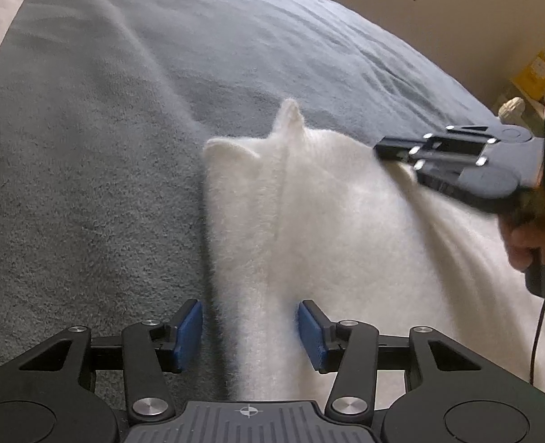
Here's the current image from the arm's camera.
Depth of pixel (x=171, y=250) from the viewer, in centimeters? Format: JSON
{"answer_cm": 18.0}
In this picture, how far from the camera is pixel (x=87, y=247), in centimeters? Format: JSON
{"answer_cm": 15.6}
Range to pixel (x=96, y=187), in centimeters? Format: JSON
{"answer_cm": 17.7}
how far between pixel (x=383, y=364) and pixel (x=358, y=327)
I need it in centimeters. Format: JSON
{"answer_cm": 1.5}
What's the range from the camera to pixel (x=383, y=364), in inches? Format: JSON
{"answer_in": 3.8}
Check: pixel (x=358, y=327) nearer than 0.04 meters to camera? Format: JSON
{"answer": false}
